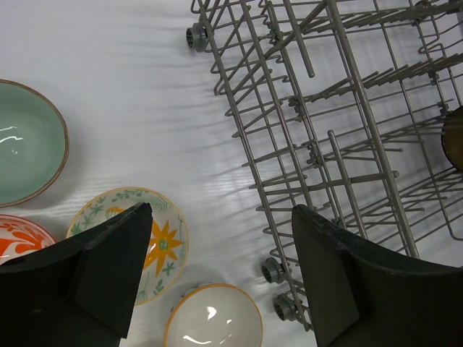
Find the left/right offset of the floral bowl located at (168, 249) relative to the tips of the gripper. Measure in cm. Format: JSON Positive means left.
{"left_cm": 7.1}
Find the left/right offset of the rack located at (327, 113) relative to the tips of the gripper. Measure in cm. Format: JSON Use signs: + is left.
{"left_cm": -15.2}
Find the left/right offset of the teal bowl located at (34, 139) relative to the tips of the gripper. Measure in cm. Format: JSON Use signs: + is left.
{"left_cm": 20.7}
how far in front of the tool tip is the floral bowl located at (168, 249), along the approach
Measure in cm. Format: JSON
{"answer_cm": 6.2}
